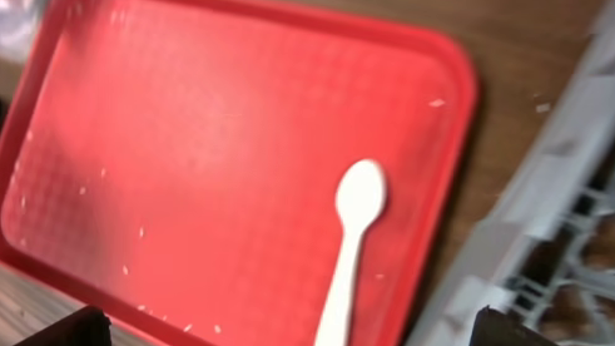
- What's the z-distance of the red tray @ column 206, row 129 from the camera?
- The camera is 0.350 metres from the red tray @ column 206, row 129.
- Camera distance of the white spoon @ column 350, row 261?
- 0.308 metres, roughly.
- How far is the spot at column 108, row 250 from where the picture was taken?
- Approximately 0.354 metres.
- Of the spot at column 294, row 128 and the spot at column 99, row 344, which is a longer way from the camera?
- The spot at column 294, row 128 sits farther back.
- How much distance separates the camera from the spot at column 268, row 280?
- 0.322 metres or so.
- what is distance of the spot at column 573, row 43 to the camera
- The depth is 0.300 metres.
